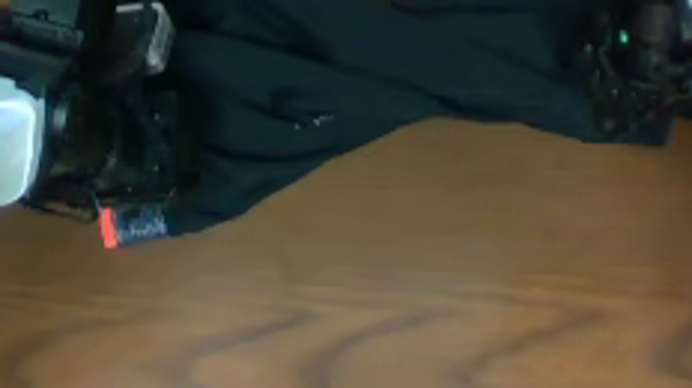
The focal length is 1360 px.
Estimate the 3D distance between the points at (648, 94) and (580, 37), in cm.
5.4
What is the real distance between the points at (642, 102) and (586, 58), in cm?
4.3
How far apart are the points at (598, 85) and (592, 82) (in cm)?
0.4
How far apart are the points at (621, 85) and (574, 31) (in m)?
0.045
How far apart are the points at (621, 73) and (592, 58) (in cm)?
2.0
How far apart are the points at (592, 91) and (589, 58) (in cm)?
2.1
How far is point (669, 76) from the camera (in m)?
0.791
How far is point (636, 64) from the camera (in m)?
0.791
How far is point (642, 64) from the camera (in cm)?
78.6
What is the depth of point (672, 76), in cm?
79.1
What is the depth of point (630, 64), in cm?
79.7
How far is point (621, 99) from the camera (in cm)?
80.9
